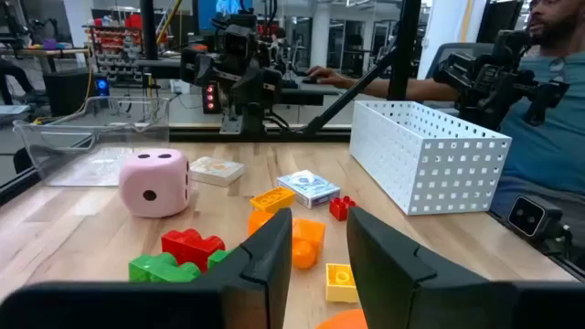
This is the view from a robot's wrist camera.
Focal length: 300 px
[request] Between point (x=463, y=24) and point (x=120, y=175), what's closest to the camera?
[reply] point (x=120, y=175)
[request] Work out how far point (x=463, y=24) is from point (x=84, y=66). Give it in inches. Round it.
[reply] 201
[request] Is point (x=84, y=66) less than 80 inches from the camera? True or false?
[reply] false
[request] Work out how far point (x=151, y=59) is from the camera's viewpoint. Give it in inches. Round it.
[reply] 46
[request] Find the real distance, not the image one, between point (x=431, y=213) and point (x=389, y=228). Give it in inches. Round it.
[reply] 16
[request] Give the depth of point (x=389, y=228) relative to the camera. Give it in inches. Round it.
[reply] 3
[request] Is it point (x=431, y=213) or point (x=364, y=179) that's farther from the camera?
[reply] point (x=364, y=179)
